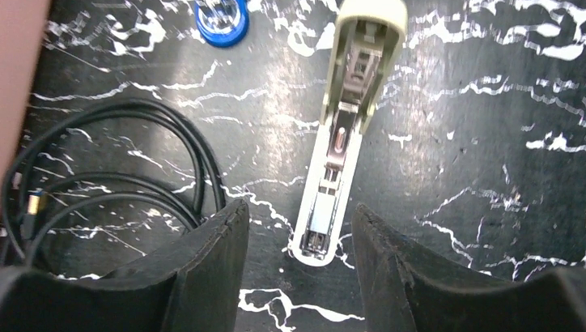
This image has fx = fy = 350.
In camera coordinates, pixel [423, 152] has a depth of 24 cm.
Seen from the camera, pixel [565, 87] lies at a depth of 23 cm.
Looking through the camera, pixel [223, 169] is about 25 cm away.
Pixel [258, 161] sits 25 cm from the camera.
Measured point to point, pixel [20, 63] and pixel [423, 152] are 29 cm apart.
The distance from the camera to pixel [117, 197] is 24 cm.
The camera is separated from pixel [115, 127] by 26 cm.
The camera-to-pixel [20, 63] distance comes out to 24 cm.
